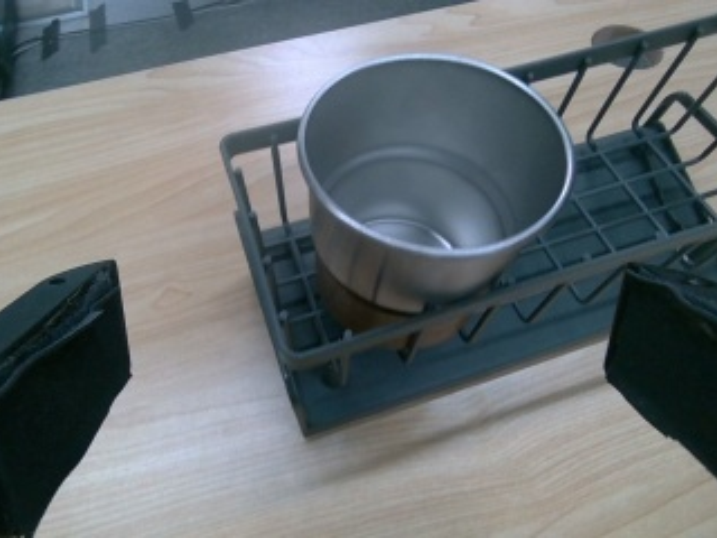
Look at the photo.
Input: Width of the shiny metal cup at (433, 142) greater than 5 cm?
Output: yep
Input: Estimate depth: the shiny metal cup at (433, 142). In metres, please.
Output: 0.185 m
